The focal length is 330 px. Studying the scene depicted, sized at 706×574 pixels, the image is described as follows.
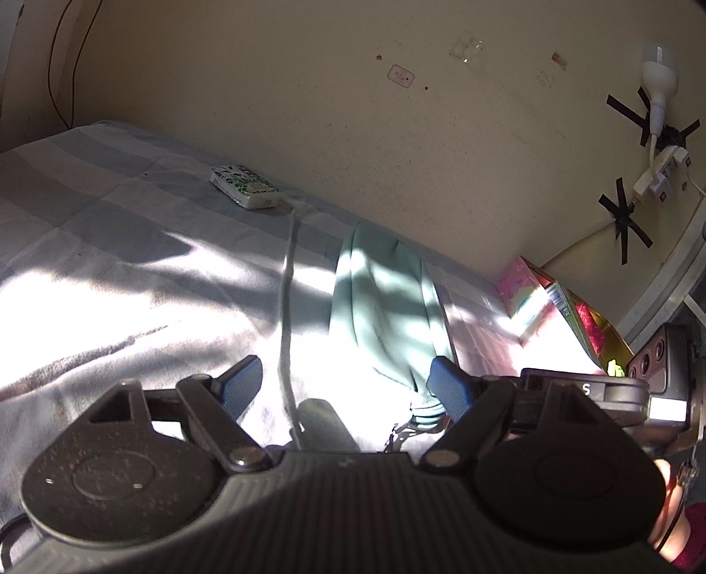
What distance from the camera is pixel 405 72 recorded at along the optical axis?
36.3cm

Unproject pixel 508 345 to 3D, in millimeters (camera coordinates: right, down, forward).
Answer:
(195, 74, 361)

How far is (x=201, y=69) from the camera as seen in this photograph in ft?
1.155

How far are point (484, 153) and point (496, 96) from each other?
3.59 inches

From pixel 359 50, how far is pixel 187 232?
31.5cm

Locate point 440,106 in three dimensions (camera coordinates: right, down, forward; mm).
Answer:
(126, -245, 388)

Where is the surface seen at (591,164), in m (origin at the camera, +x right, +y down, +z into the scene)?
(0.412, -0.204, 0.411)

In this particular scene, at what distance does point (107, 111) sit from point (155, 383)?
493 millimetres

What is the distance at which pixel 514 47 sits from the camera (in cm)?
32.4

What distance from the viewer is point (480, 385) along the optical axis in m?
0.102

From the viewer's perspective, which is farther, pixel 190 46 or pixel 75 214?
pixel 190 46

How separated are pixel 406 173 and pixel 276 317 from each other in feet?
1.031

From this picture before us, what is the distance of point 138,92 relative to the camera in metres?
0.359

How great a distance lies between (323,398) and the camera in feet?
0.640

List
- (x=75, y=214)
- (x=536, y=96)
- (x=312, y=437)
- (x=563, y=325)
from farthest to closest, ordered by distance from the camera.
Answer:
1. (x=536, y=96)
2. (x=563, y=325)
3. (x=75, y=214)
4. (x=312, y=437)

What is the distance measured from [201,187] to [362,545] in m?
0.368

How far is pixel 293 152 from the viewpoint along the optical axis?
432 millimetres

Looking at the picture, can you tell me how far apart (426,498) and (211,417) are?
0.055 m

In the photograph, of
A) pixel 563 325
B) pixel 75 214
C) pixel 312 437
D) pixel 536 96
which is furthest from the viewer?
pixel 536 96

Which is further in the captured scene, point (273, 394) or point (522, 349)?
point (522, 349)

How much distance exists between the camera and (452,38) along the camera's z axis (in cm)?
32.8

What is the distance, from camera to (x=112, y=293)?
174mm

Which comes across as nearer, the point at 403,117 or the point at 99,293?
the point at 99,293
